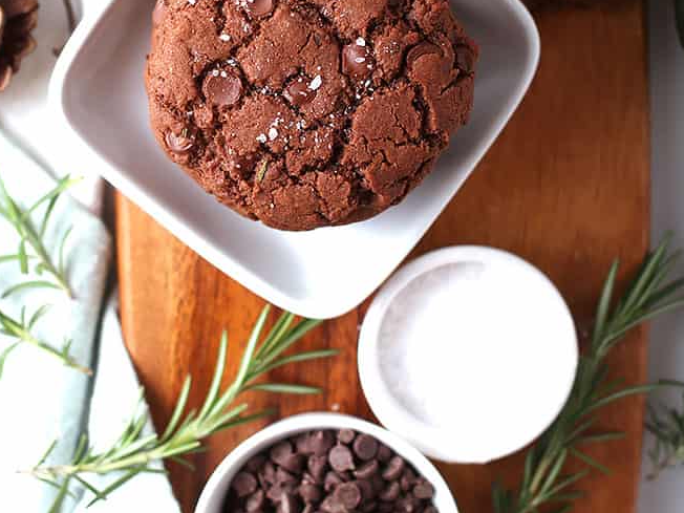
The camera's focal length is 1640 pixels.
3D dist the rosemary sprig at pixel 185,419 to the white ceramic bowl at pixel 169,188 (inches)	3.1
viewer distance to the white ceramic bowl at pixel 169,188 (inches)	18.8
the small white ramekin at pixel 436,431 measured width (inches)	2.6
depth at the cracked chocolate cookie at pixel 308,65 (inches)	17.0
